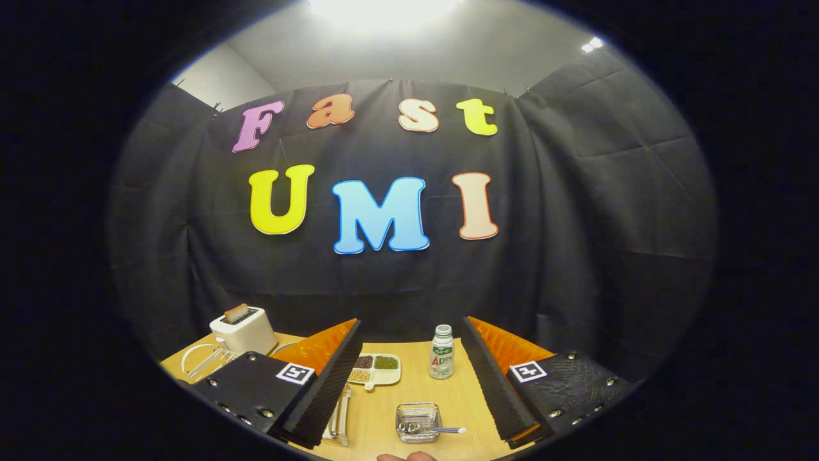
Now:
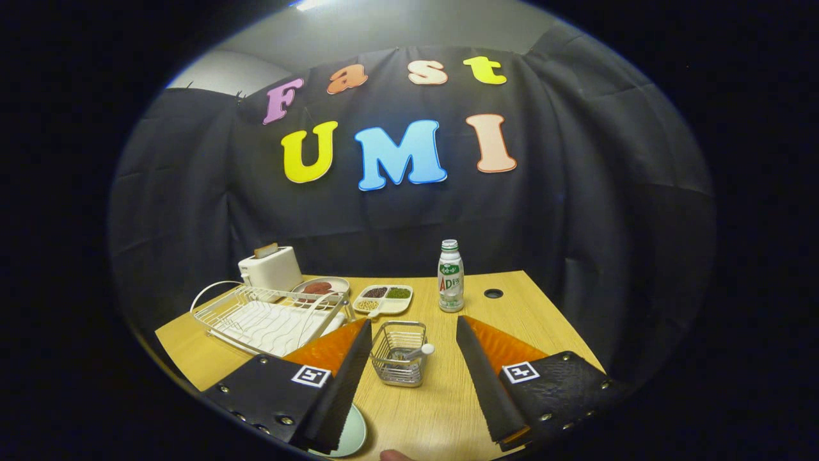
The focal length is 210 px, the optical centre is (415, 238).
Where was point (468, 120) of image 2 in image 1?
[455, 179]
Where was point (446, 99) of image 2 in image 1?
[435, 151]
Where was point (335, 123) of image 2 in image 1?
[312, 167]
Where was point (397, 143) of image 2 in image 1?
[378, 203]
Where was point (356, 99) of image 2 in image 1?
[338, 140]
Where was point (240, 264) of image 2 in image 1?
[212, 326]
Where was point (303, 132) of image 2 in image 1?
[275, 172]
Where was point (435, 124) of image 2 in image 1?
[421, 183]
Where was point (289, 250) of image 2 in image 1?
[261, 313]
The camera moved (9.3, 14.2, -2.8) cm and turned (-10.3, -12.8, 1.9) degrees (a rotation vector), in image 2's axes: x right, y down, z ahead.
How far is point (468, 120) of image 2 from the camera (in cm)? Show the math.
In image 1: (455, 179)
Lens distortion: too large to triangulate
Depth by eye ≈ 68.7 cm
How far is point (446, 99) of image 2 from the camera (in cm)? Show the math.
In image 1: (435, 151)
Lens distortion: too large to triangulate
Depth by eye ≈ 67.7 cm
